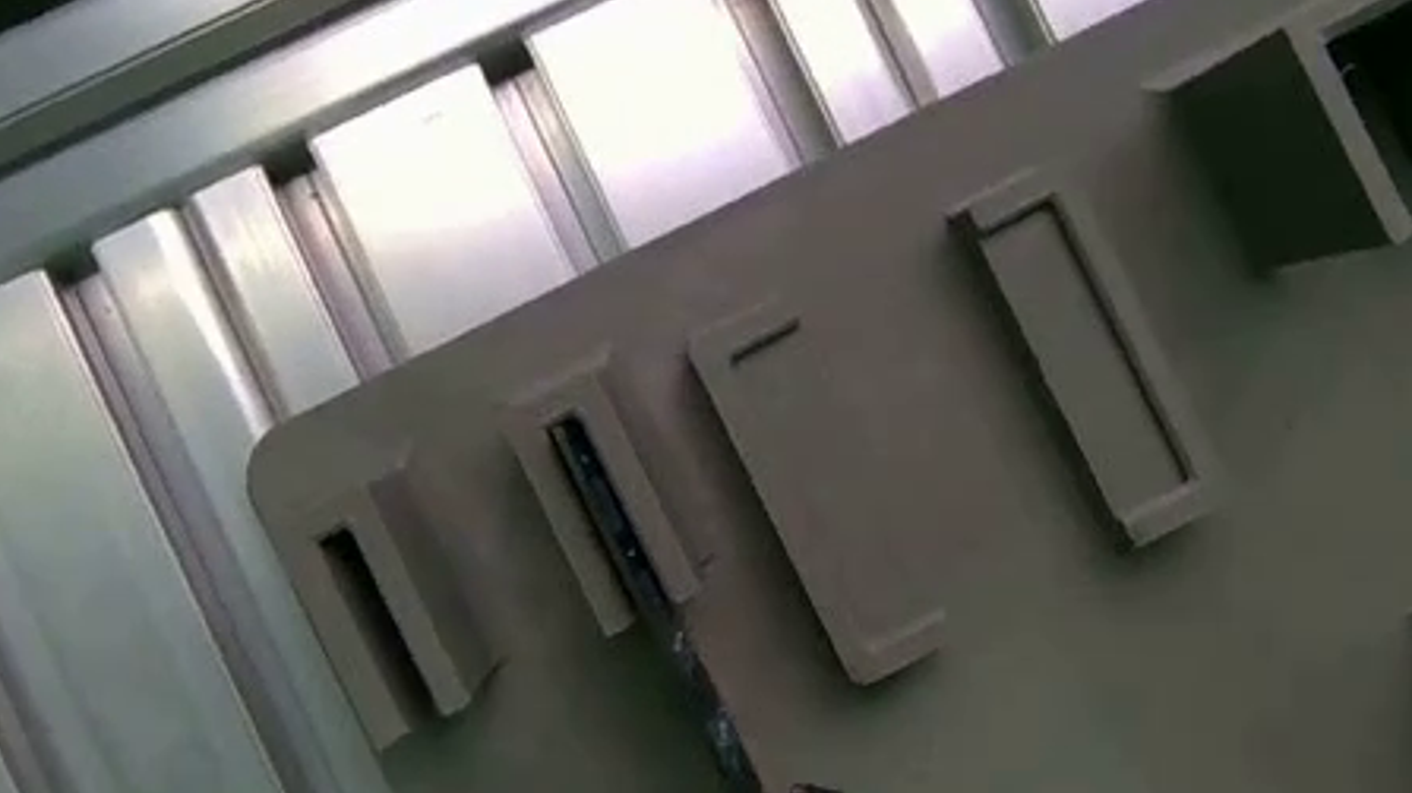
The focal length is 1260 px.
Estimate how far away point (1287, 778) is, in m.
0.200
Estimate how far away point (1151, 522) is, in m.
0.189
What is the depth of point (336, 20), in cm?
20.6
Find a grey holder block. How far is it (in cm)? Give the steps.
Position in the image: (1040, 241)
Endpoints: (1005, 180), (1182, 522)
Size in the image = √((1182 - 1005)² + (522 - 180)²) = 385 px
True size ≈ 5.8 cm
Distance from the camera = focal length · true size / size in the image = 1260 · 5.8 / 385 = 19.0 cm
